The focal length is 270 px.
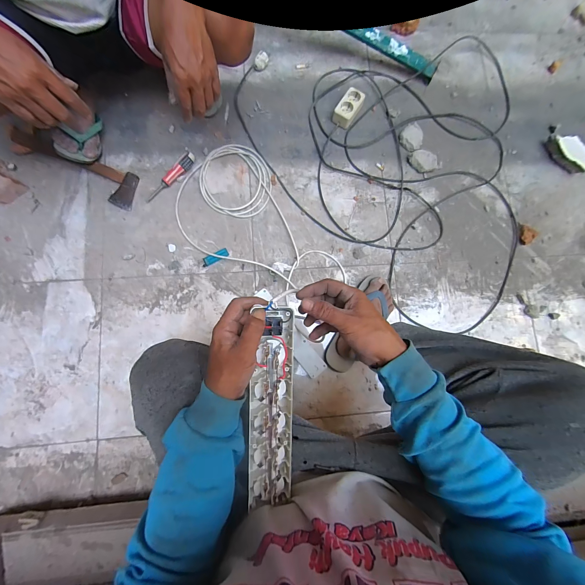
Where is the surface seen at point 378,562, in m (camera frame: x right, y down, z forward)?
(0.077, 0.243, 0.243)

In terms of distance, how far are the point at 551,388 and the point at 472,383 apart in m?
0.09

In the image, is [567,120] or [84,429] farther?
[567,120]

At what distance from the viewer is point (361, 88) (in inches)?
33.49

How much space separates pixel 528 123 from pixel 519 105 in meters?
0.07

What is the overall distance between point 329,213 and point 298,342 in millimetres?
378

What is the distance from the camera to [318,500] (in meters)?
0.32

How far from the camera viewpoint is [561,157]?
0.87 meters

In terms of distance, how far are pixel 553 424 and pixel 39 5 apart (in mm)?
1008

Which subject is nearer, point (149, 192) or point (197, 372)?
point (197, 372)

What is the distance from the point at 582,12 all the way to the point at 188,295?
1.72 m

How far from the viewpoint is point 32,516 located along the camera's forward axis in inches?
21.88

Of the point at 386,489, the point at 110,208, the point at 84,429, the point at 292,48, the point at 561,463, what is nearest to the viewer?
the point at 561,463

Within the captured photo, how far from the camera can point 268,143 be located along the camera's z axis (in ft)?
2.63

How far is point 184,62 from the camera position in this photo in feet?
1.48

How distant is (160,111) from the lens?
784 mm

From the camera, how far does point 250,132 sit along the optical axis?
0.80 meters

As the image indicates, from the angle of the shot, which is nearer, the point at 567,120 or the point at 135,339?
the point at 135,339

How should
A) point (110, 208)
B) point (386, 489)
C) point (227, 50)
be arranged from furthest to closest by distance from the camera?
1. point (110, 208)
2. point (227, 50)
3. point (386, 489)

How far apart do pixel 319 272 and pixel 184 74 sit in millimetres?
505

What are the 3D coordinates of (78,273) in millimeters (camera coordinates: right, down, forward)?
(-558, -49, 705)

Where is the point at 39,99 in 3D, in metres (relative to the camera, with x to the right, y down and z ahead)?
(-0.378, -0.290, 0.405)

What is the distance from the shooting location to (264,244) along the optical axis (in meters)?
0.76
